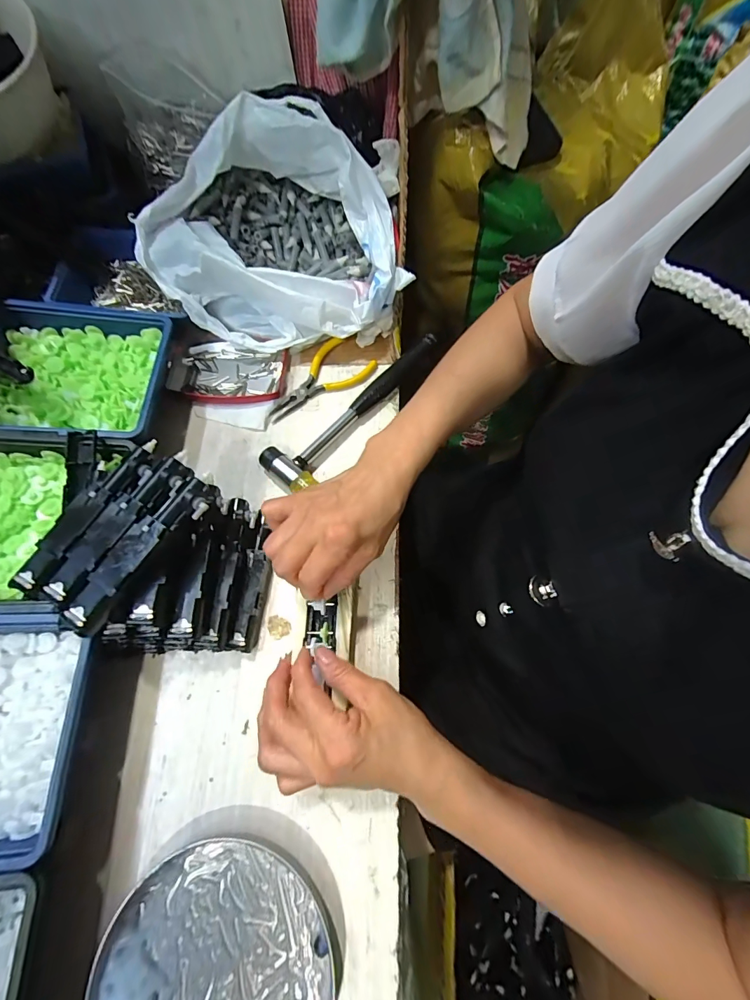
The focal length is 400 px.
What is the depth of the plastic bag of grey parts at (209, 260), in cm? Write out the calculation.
Edge pixels: (134, 221), (392, 221)
Real size parallel to the image plane ≈ 27.4 cm
Size in pixels = 392 − 134 = 258 px
Distance = focal length × real size / size in pixels = 400 × 27.4 / 258 = 42.5 cm
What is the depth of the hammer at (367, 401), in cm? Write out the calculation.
Edge pixels: (262, 467), (437, 343)
Real size parallel to the image plane ≈ 22.0 cm
Size in pixels = √((437 − 262)² + (467 − 343)²) = 214 px
Distance = focal length × real size / size in pixels = 400 × 22.0 / 214 = 41.1 cm
